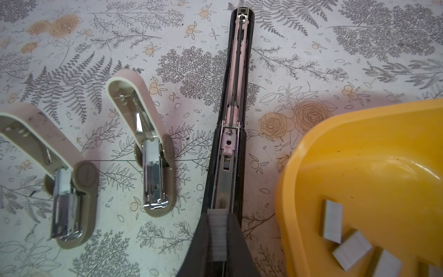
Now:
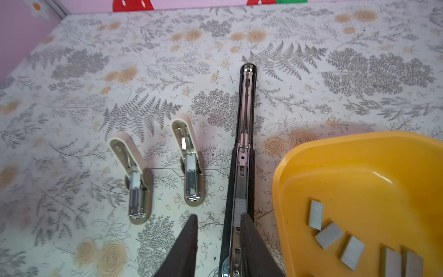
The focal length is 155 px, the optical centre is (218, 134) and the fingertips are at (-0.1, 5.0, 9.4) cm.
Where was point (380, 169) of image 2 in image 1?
[415, 155]
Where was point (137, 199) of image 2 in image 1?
[69, 210]
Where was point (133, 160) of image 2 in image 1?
[51, 150]
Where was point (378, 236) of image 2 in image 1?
[414, 249]
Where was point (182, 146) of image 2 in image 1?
[137, 127]
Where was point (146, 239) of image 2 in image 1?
[85, 268]
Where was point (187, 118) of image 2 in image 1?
[138, 80]
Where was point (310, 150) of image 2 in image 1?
[342, 129]
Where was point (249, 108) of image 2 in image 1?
[241, 71]
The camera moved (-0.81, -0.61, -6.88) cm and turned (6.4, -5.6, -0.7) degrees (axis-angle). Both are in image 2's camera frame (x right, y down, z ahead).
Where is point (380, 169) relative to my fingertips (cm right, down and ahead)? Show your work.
Match in image 1: (415, 155)
Lens distortion: small
Without the rotation = (415, 155) rotated by (-6.4, 5.6, 0.7) degrees = (466, 181)
Disparity in x = 466 - 380 = 86 px
Pixels from centre = 466 - 218 = 248 px
Depth = (focal length * move right - pixels from centre * move ahead) / disparity = (155 * (-0.81) - 248 * (-6.88)) / 86 = (-125.55 - (-1706.24)) / 86 = 1580.69 / 86 = 18.4 cm
Right of the camera: about 19.2 cm
Down from the camera: about 3.9 cm
From the fingertips = (right, down, depth) - fingertips = (19.2, 3.9, 18.4) - (-0.1, 5.0, 9.4) = (19.3, -1.1, 9.0) cm
If I closed now, would that point be between the fingertips? no
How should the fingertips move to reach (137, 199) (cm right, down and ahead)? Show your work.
Match in image 1: (69, 210)
Lens distortion: small
Without the rotation = (69, 210) rotated by (-6.4, 5.6, 0.7) degrees = (87, 223)
Disparity in x = 87 - 137 = -50 px
Pixels from centre = 87 - 218 = -131 px
Depth = (focal length * move right - pixels from centre * move ahead) / disparity = (155 * (-0.81) - (-131) * (-6.88)) / (-50) = (-125.55 - 901.28) / (-50) = -1026.83 / (-50) = 20.5 cm
Right of the camera: about -10.7 cm
Down from the camera: about 8.1 cm
From the fingertips = (right, down, depth) - fingertips = (-10.7, 8.1, 20.5) - (-0.1, 5.0, 9.4) = (-10.6, 3.1, 11.1) cm
If I closed now, would that point be between the fingertips? no
